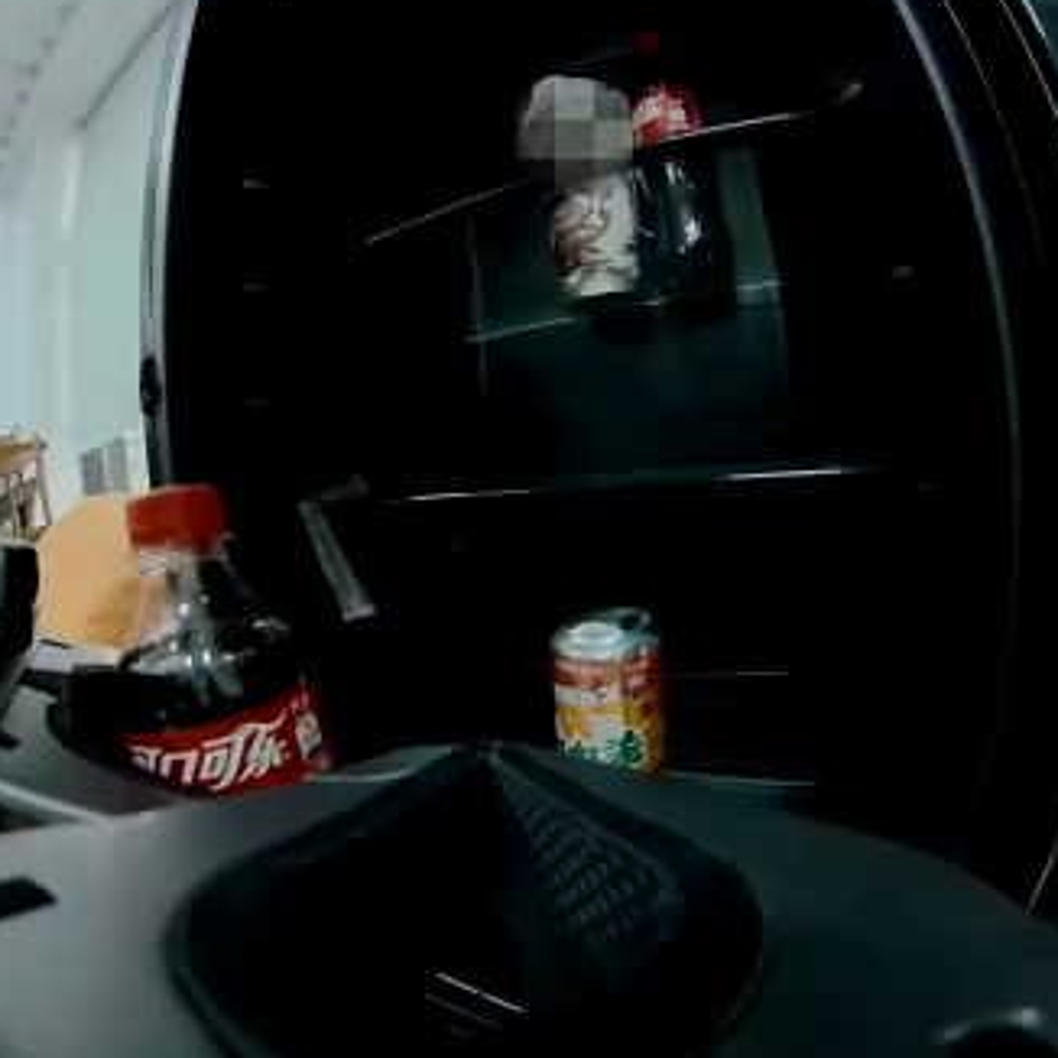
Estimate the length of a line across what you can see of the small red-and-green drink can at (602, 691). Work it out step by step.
Real size ≈ 6.1 cm
Edge pixels: (553, 691), (663, 691)
Apparent size = 663 − 553 = 110 px
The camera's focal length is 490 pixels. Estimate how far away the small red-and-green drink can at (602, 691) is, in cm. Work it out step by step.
Distance from the camera = focal length × real size ÷ apparent size = 490 × 6.1 ÷ 110 = 27.2 cm
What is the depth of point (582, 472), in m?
0.439
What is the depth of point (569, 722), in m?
0.261
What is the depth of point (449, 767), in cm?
9.8
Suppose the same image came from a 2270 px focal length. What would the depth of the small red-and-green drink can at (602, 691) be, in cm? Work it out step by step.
Distance from the camera = focal length × real size ÷ apparent size = 2270 × 6.1 ÷ 110 = 125.9 cm
